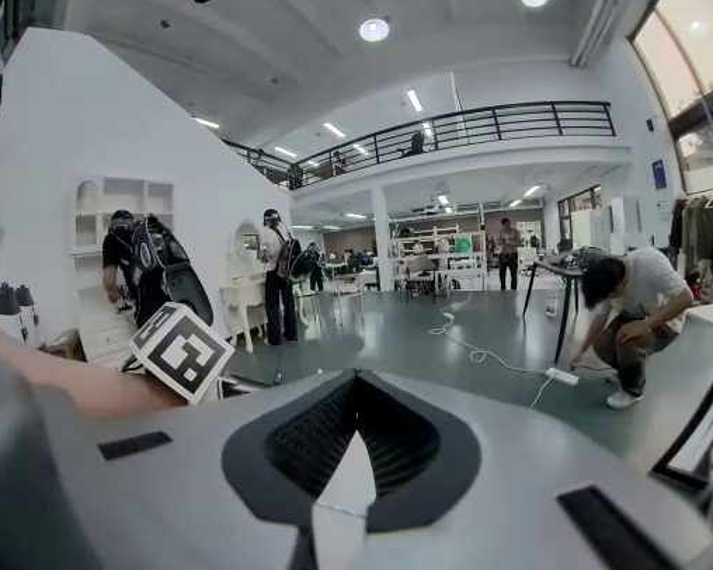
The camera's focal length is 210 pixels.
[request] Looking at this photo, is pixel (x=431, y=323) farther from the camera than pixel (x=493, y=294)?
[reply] no
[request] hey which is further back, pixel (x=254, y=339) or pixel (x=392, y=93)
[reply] pixel (x=392, y=93)
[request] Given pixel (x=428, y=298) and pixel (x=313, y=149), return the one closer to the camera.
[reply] pixel (x=428, y=298)
